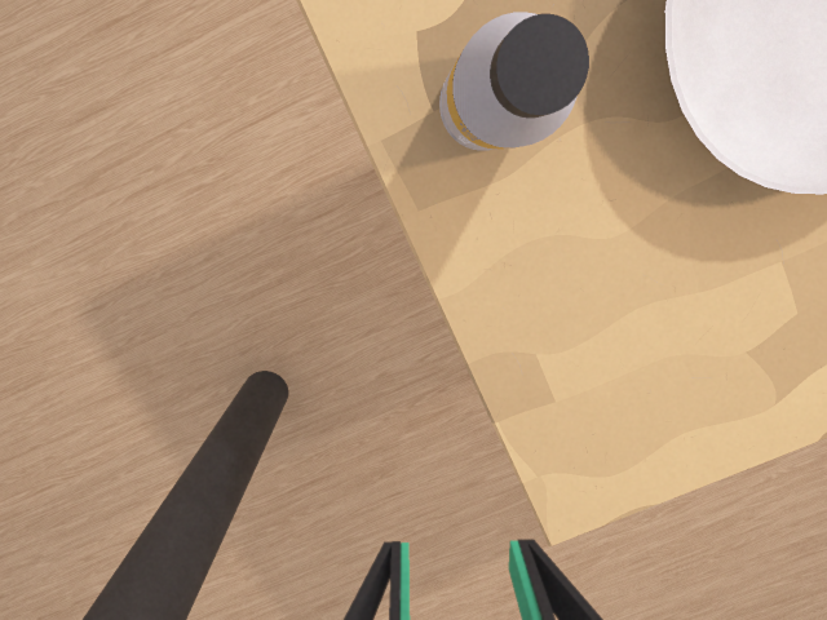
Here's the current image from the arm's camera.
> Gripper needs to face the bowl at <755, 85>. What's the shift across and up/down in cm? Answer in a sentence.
The gripper is lined up with the bowl once it moves 17.7 cm right and 12.2 cm up.
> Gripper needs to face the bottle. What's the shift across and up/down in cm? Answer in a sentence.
The gripper is lined up with the bottle once it moves 2.5 cm right and 10.5 cm up.
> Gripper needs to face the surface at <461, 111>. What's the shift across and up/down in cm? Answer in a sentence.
The gripper is lined up with the surface at <461, 111> once it moves 1.2 cm right and 10.0 cm up.
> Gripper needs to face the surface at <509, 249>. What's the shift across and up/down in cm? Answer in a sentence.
The gripper is lined up with the surface at <509, 249> once it moves 5.0 cm right and 3.4 cm up.
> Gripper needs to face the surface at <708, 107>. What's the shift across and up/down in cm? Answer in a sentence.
The gripper is lined up with the surface at <708, 107> once it moves 14.8 cm right and 11.0 cm up.
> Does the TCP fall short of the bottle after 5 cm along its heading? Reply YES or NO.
YES
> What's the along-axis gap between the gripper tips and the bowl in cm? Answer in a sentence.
Projected onto the approach axis, the distance from the fingertips to the bowl comes to 20.5 cm.
